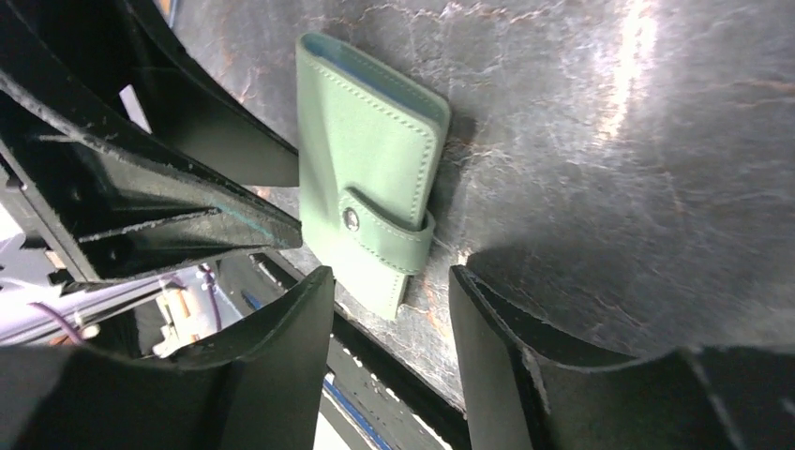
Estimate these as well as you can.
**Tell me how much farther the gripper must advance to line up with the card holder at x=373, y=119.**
Around 3.0 cm forward.

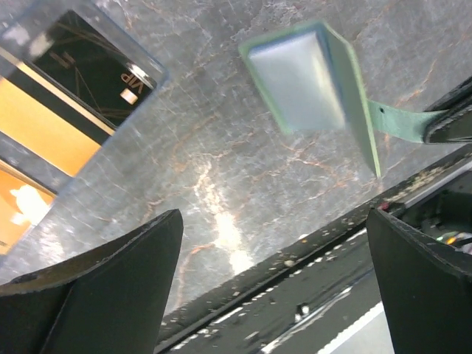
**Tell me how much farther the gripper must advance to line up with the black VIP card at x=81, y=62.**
Around 15.8 cm forward.

